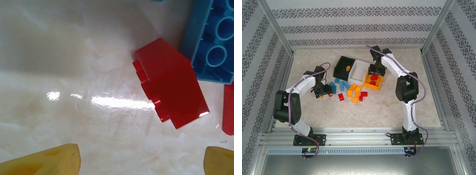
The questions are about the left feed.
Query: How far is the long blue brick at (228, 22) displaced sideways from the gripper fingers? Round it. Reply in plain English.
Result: From here, 2 in right.
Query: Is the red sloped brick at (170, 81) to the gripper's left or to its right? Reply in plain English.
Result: Right, judging by the image.
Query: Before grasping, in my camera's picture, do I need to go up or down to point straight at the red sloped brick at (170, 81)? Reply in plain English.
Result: Up from the camera's view.
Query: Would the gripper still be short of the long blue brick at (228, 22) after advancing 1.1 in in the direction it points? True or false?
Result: true
